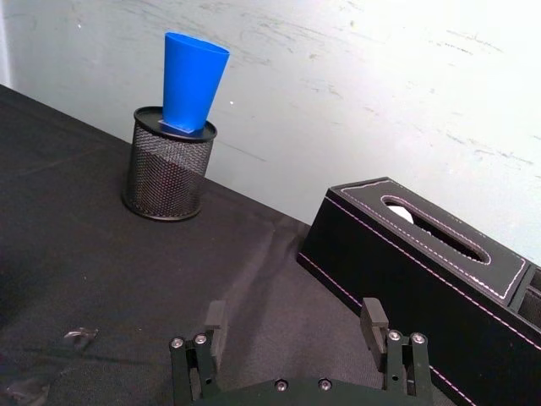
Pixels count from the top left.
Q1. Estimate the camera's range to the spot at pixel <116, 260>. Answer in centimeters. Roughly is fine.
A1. 29 cm

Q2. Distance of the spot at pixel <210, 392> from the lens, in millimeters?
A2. 119 mm

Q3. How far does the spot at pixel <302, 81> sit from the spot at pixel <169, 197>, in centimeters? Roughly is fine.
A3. 40 cm

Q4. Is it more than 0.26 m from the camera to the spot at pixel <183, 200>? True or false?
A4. true

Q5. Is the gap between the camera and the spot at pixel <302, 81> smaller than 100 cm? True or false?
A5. true

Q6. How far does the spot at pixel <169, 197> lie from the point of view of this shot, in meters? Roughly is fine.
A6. 0.34 m

